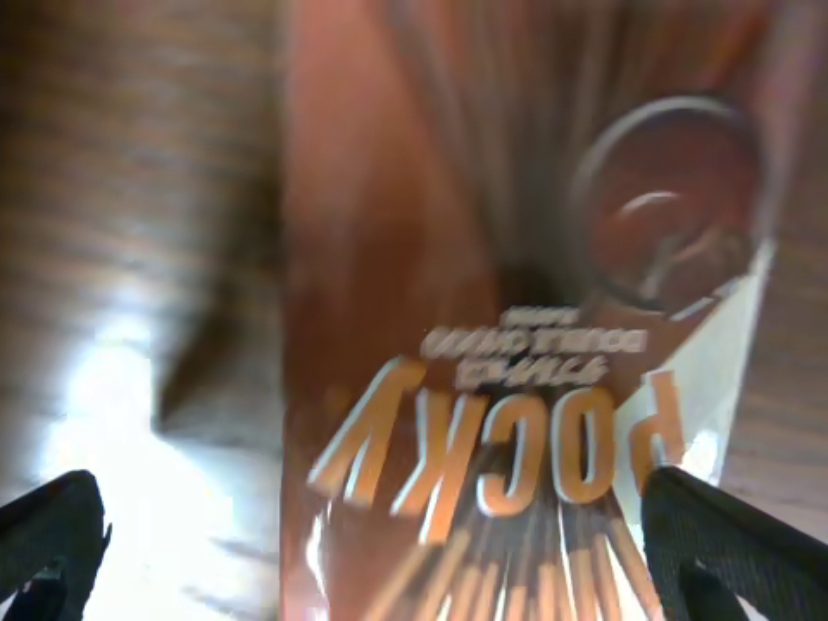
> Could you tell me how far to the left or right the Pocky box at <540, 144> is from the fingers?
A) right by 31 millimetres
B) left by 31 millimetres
A) right by 31 millimetres
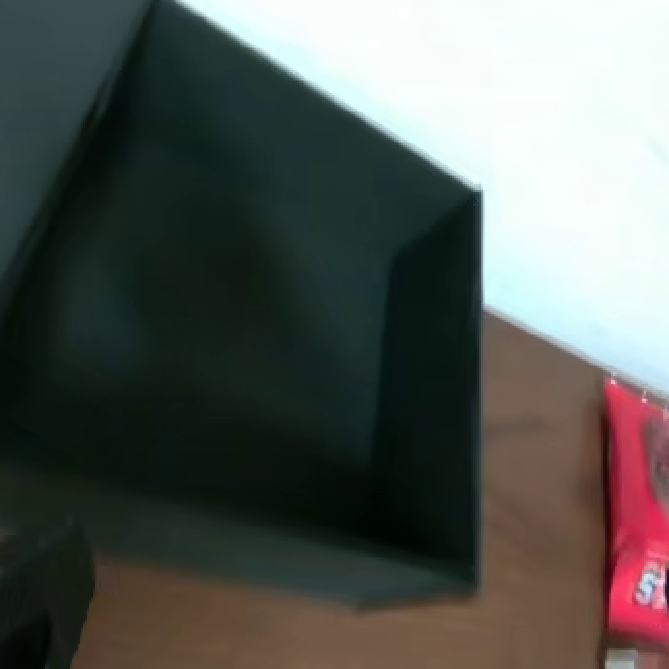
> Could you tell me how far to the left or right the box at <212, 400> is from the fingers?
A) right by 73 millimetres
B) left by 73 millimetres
B) left by 73 millimetres
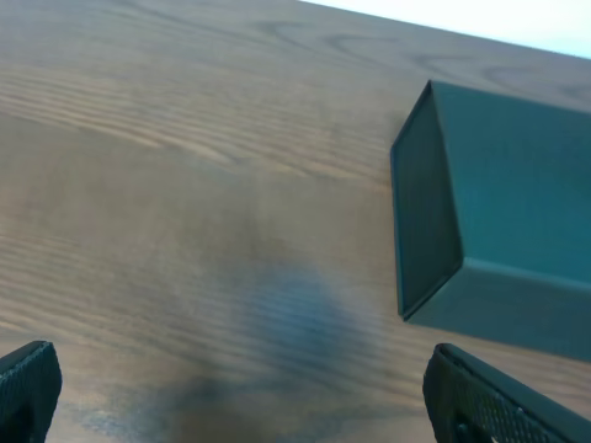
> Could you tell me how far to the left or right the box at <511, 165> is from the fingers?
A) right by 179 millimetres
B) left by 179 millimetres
A) right by 179 millimetres
